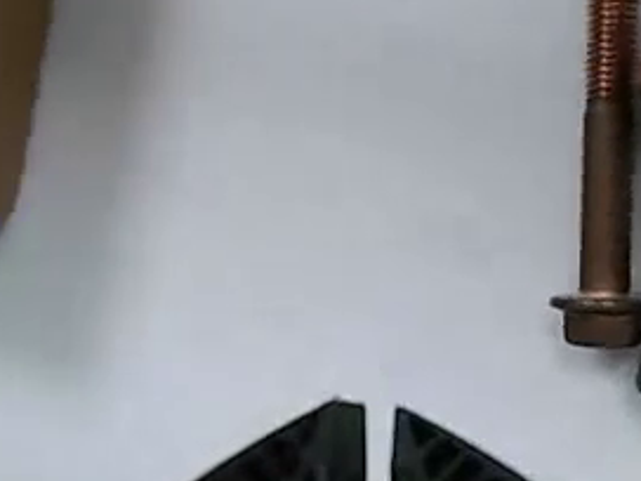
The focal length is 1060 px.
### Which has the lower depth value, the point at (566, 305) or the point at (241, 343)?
Of the point at (566, 305) and the point at (241, 343), the lower depth value goes to the point at (566, 305).

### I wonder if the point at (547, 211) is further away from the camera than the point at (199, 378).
nope

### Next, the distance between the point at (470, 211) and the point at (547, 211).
Measured point to point, the point at (470, 211) and the point at (547, 211) are 1.7 centimetres apart.

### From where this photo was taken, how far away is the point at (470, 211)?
As far as I can tell, the point at (470, 211) is 22.4 centimetres from the camera.

